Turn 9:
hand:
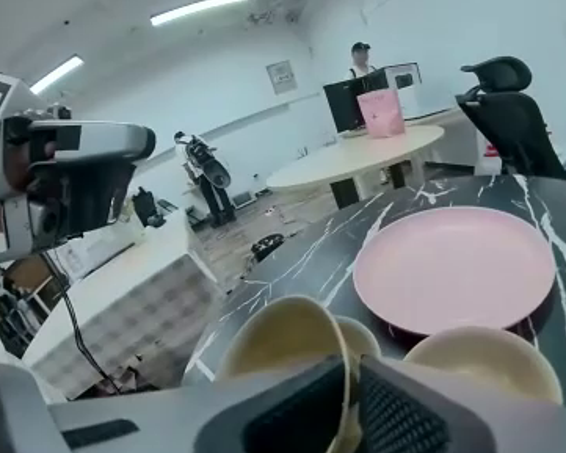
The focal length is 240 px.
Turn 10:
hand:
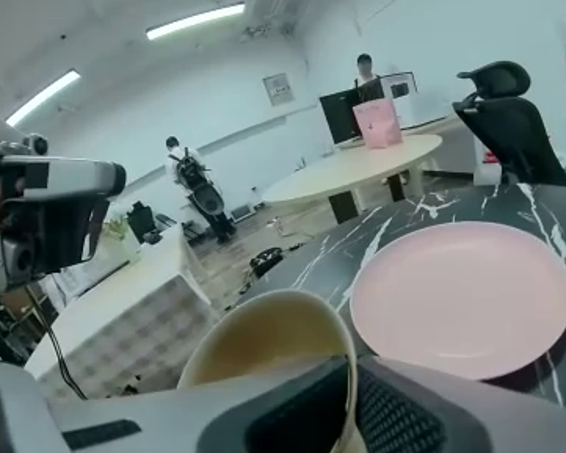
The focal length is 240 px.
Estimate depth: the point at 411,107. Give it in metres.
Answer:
1.513
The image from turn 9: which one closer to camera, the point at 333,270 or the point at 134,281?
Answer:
point at 333,270
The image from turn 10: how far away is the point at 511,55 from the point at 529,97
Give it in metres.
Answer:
0.363
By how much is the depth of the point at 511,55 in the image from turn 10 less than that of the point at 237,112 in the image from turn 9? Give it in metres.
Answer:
3.261
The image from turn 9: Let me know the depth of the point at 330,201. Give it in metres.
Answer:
2.983
